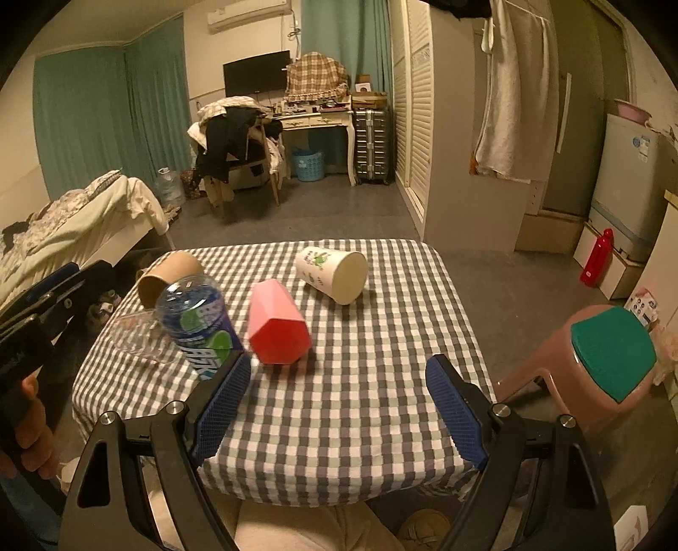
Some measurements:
Say how far pixel (259, 490) is from the brown paper cup located at (169, 276). Write 'n/a' for anything that's not in the picture. 0.279 m
Locate the blue-labelled plastic cup and estimate the distance from the camera (m). Write 'n/a' for anything that's not in the picture. (196, 321), 0.204 m
At which pixel can you see the checked table, and how far away, in m? Write 'n/a' for anything that's not in the picture. (360, 407), 0.234 m
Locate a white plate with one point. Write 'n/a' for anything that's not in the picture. n/a
how far is pixel (311, 172) from pixel (241, 174) in real life 0.687 m
